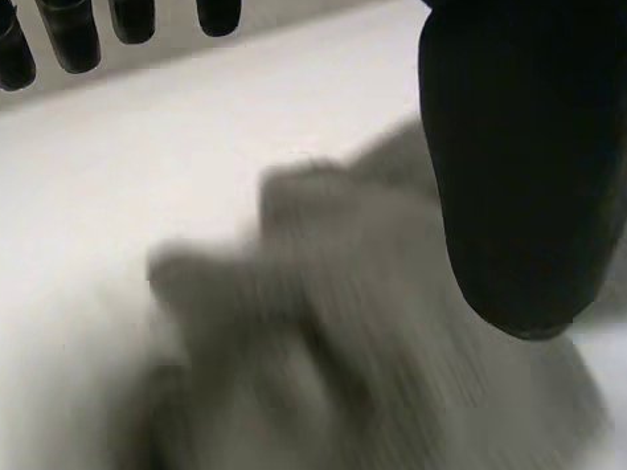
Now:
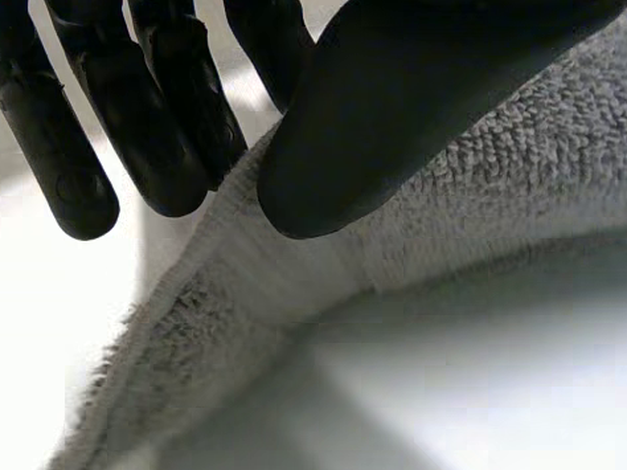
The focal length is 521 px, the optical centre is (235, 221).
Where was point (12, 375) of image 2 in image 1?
out of view
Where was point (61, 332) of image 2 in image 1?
out of view
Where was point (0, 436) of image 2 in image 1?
out of view
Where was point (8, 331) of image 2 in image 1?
out of view
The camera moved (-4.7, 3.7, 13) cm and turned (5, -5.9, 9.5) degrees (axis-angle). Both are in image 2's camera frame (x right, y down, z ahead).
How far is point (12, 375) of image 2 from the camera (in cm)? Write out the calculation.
In image 1: out of view, so can't triangulate
Depth by eye ≈ 31.1 cm
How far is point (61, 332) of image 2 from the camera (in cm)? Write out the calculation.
In image 1: out of view, so can't triangulate
Depth by eye ≈ 33.5 cm
